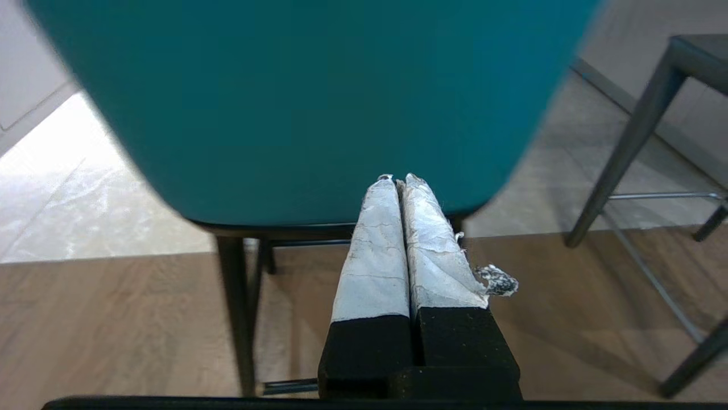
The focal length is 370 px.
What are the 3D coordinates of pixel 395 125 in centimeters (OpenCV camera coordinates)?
(2.1, -5.8, 25.6)

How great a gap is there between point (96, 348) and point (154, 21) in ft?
3.00

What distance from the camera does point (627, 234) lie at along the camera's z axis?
1090 mm

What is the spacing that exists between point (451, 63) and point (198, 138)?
6.85 inches

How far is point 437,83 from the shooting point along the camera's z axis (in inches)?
9.18

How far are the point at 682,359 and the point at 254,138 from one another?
40.74 inches

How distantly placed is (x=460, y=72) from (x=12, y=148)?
1.85 metres

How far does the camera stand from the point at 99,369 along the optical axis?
0.79m

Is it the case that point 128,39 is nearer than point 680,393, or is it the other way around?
point 128,39

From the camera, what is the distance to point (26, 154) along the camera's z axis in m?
1.38

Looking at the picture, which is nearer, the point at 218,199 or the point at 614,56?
the point at 218,199

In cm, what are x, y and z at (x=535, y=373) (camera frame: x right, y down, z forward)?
(36.8, 35.8, 79.2)

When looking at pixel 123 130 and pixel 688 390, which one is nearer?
pixel 123 130

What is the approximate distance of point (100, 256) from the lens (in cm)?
102.0

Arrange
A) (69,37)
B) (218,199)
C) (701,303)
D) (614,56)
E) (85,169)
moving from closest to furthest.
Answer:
(69,37) → (218,199) → (701,303) → (85,169) → (614,56)

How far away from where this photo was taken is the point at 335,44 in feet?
0.68

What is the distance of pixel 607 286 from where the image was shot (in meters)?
0.95

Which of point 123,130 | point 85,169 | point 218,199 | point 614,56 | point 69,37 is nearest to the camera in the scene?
point 69,37

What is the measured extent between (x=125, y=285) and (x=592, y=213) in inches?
48.50

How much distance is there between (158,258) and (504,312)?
0.93 metres

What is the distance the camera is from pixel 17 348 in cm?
82.9

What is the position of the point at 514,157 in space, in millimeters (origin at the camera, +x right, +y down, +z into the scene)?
(129, -45, 318)

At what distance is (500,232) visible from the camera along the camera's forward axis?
109.4 centimetres
